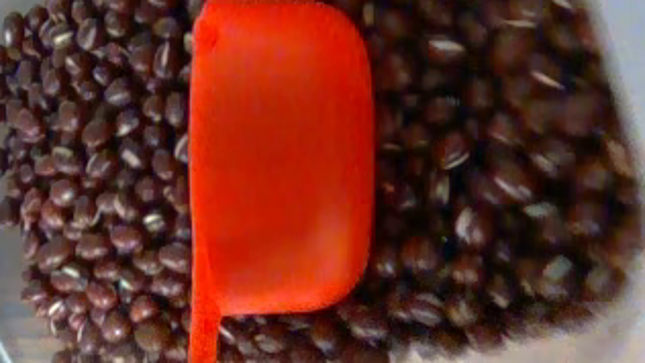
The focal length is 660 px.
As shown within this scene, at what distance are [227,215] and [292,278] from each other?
15 mm

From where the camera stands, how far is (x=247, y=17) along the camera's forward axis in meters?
0.11

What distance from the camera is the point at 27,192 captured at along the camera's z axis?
154mm

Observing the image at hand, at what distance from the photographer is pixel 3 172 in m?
0.16

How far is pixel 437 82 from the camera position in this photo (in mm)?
109

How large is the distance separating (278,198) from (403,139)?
0.079ft

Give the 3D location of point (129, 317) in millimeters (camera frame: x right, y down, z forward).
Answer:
(-42, 30, 140)

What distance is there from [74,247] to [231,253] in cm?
6.2

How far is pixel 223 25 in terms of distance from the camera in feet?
0.34

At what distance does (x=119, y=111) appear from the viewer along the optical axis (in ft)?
0.44

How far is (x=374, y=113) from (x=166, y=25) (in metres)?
0.04

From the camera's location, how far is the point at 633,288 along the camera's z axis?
0.10m

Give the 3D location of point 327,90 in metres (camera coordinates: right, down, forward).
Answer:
(0.000, -0.014, 0.106)

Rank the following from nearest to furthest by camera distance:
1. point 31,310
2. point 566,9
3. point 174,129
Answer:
point 566,9
point 174,129
point 31,310

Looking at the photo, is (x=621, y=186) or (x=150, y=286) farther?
(x=150, y=286)

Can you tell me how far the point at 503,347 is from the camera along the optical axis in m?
0.11

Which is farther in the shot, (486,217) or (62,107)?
(62,107)

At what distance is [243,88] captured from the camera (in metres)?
0.10

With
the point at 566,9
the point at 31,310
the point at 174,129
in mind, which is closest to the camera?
the point at 566,9

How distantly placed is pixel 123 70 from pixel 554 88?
82 mm

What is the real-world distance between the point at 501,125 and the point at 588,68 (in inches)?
0.58

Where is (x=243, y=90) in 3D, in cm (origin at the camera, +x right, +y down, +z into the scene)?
(-1.2, -1.4, 10.3)
